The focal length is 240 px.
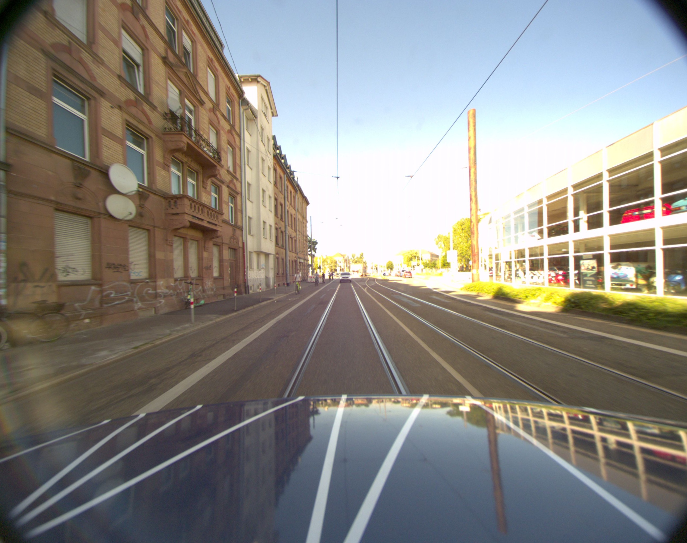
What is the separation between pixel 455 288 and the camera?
18.9 m

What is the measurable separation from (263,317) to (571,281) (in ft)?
54.6

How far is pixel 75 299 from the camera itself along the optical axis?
22.2ft

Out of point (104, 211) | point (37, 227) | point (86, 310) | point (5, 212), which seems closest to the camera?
point (5, 212)

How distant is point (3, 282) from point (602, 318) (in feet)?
49.5

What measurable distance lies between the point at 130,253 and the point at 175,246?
2.39 meters

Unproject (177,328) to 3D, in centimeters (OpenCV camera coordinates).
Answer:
(-537, 174, 775)

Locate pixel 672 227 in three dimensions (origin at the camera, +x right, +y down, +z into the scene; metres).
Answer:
(13.09, -1.84, 9.64)

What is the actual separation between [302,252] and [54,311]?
35.5m

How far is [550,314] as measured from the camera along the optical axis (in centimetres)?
793

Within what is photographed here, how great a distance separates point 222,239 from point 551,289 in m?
16.8

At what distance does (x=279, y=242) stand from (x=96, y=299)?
809 inches

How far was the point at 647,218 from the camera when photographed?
10.8m

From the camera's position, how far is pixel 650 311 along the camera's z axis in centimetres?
602

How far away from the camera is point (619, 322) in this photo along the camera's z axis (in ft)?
21.3

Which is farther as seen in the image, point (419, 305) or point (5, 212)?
point (419, 305)

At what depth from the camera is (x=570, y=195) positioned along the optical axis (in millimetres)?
13597

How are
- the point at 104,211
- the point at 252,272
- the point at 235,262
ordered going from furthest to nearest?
the point at 252,272 → the point at 235,262 → the point at 104,211

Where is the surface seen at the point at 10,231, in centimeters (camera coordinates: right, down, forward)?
(-753, -96, 544)

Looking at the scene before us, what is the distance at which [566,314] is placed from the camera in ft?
26.5

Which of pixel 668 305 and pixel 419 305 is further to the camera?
pixel 419 305

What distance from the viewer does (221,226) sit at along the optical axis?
14801mm

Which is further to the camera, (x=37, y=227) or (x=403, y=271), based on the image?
(x=403, y=271)
